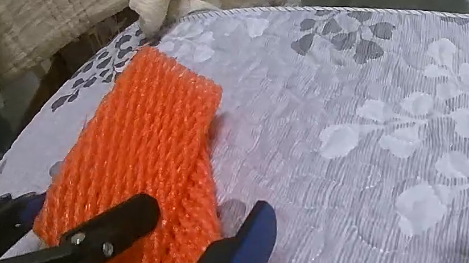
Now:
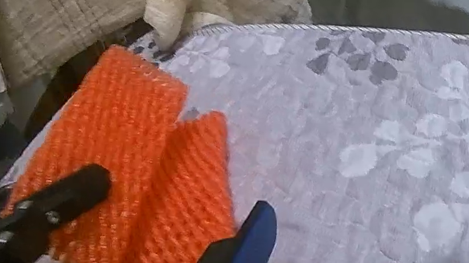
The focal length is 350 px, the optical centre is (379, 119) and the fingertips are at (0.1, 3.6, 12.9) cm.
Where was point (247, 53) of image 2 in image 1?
[231, 36]
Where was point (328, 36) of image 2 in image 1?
[313, 16]
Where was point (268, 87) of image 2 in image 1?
[251, 69]
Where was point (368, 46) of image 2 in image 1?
[353, 25]
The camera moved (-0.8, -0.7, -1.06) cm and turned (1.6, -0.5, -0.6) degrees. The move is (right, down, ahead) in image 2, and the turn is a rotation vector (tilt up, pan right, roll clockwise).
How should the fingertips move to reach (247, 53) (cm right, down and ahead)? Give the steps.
Match in image 1: (231, 36)
Lens distortion: too large to triangulate
Depth: about 31.2 cm
Right of the camera: about -12.6 cm
Down from the camera: about -6.3 cm
From the fingertips = (right, down, depth) - fingertips = (-12.6, -6.3, 31.2) - (0.1, 3.6, 12.9) = (-12.7, -9.9, 18.3) cm
Between the fingers? no
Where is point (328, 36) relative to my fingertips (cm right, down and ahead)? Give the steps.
Match in image 1: (313, 16)
Lens distortion: too large to triangulate
Depth: about 30.7 cm
Right of the camera: about -4.7 cm
Down from the camera: about -7.5 cm
From the fingertips = (right, down, depth) - fingertips = (-4.7, -7.5, 30.7) - (0.1, 3.6, 12.9) = (-4.8, -11.1, 17.8) cm
Between the fingers? no
